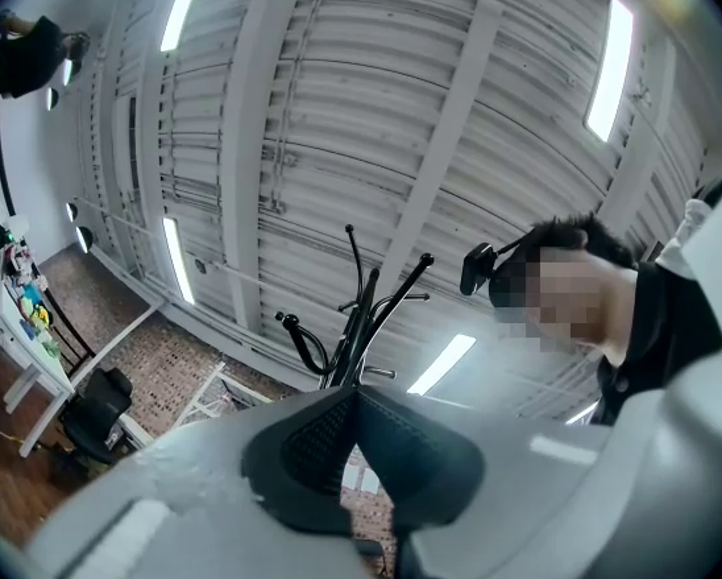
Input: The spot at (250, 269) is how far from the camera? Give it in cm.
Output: The camera is 222.7 centimetres from the spot at (250, 269).
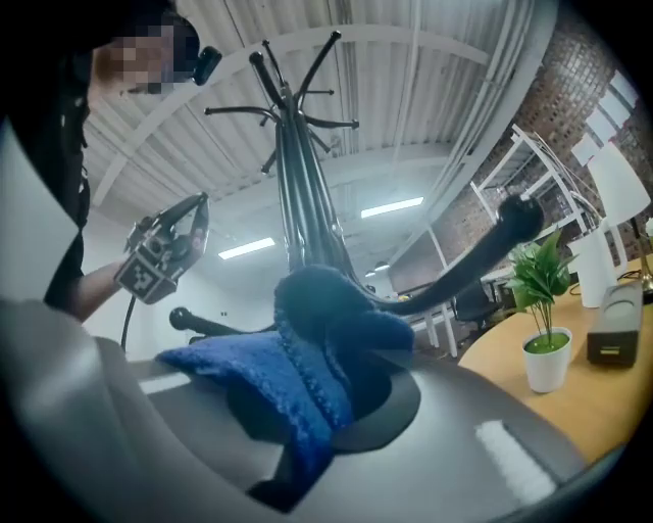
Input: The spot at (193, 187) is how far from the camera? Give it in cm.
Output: The camera is 173.1 centimetres from the spot at (193, 187).
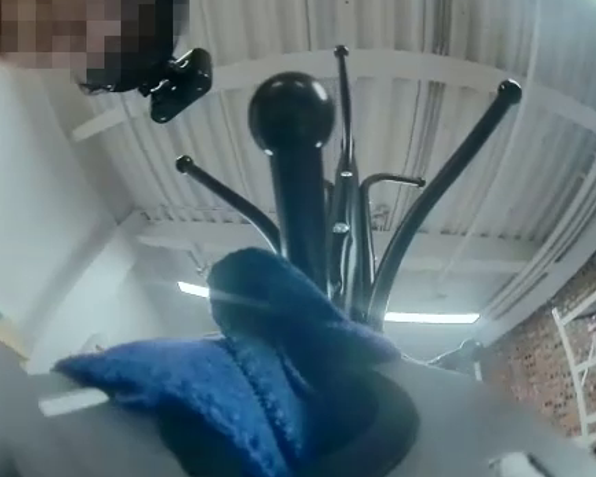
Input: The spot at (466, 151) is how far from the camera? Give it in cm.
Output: The camera is 12.5 centimetres from the spot at (466, 151).
